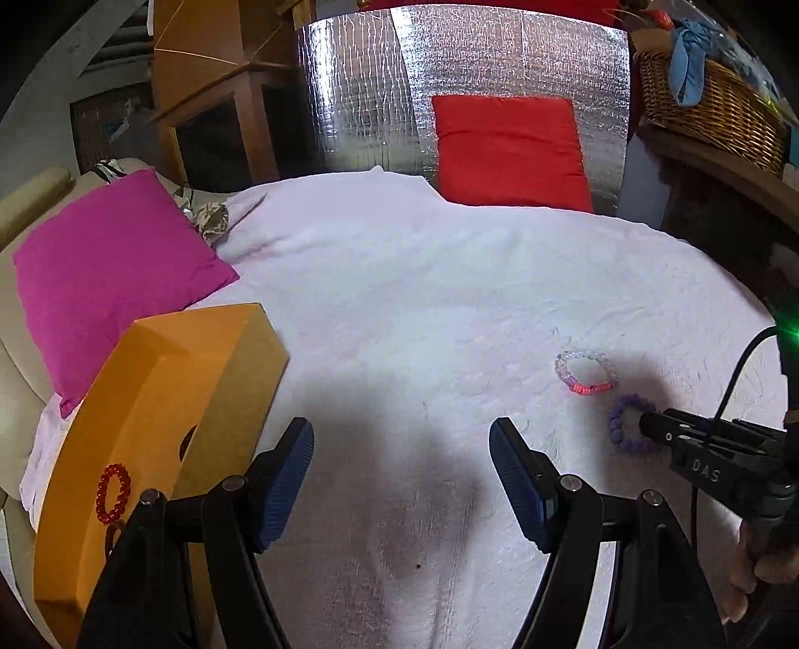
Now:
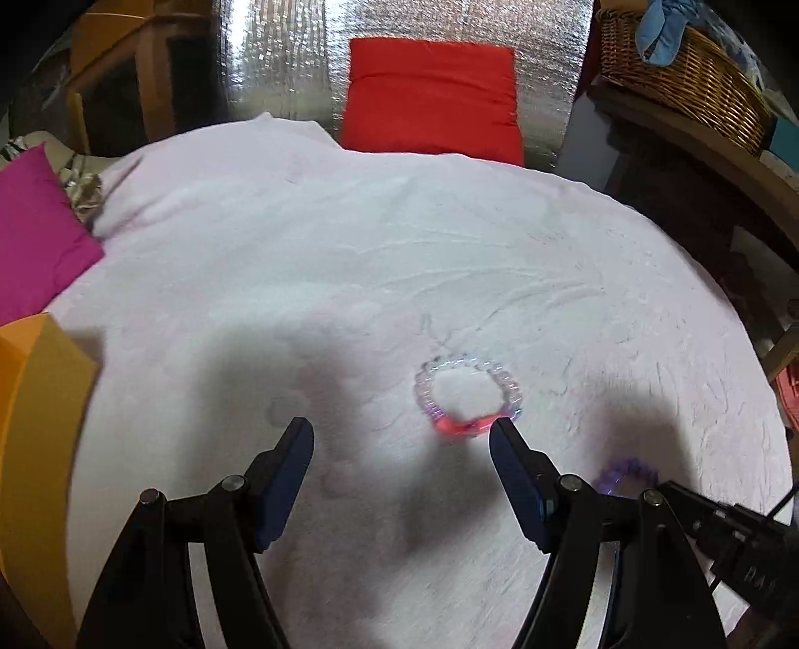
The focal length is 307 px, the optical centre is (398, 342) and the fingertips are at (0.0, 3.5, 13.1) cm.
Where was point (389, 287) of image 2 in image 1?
[521, 311]
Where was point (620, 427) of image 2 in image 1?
[679, 398]
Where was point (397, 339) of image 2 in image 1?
[536, 342]
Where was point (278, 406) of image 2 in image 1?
[465, 383]
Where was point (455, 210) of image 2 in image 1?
[551, 257]
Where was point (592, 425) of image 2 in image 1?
[661, 393]
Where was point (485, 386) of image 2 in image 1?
[596, 368]
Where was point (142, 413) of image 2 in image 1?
[341, 393]
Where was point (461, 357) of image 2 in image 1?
[579, 351]
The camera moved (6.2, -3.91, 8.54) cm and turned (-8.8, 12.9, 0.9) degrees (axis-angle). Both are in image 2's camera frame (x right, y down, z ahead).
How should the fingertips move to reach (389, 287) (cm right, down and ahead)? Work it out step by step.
In image 1: (521, 311)
Lens distortion: too large to triangulate
Depth ≈ 20.8 cm
Right of the camera = (x - centre x) × depth / focal length = (389 - 398) × 20.8 / 307 = -0.6 cm
Down from the camera = (y - centre y) × depth / focal length = (287 - 342) × 20.8 / 307 = -3.7 cm
Offset = (right, down, depth) - fingertips = (-0.6, -3.7, 20.8) - (0.0, 3.5, 13.1) = (-0.6, -7.2, 7.7) cm
Is that point where the fingertips would close? no
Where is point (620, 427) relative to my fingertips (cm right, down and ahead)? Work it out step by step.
In image 1: (679, 398)
Lens distortion: noticeable, but triangulation still works here
With the camera's turn undone = (679, 398) rotated by (8.8, -12.9, -0.9) degrees = (570, 342)
Parallax in y = 342 - 427 = -85 px
Pixels from centre = 342 - 342 = 0 px
Depth = (focal length × move down - pixels from centre × move ahead) / parallax = (307 × (-3.91) - 0 × 8.54) / (-85) = (-1200.37 - 0) / (-85) = -1200.37 / (-85) = 14.1 cm
Right of the camera ≈ 13.0 cm
Down from the camera ≈ 5.0 cm
Offset = (right, down, depth) - fingertips = (13.0, 5.0, 14.1) - (0.0, 3.5, 13.1) = (13.0, 1.5, 1.0) cm
Is that point where the fingertips would close? no
